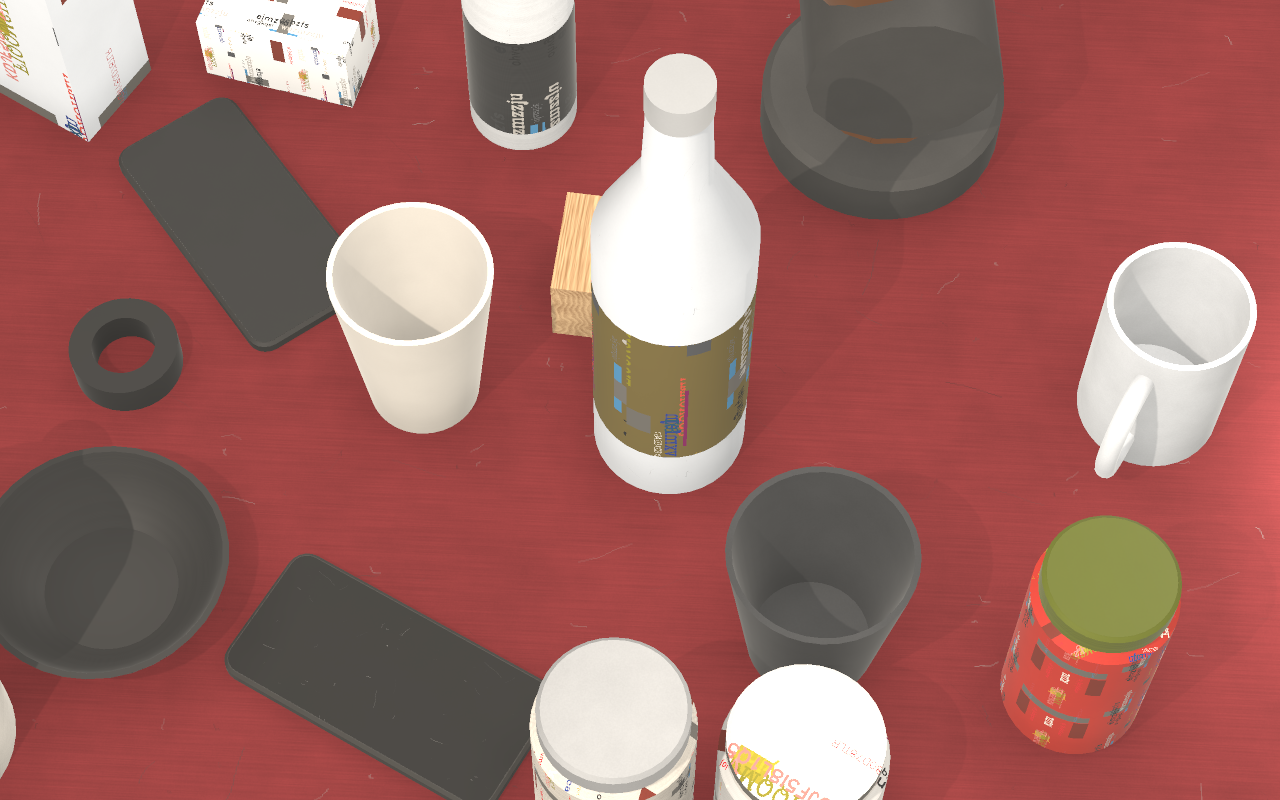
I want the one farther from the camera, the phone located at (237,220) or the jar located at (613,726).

The phone sits farther back.

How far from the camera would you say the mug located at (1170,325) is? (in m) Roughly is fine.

I'd say 1.4 m.

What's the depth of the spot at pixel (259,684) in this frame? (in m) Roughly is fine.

Roughly 1.3 m from the viewpoint.

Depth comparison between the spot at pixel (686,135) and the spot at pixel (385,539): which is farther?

It's the spot at pixel (385,539).

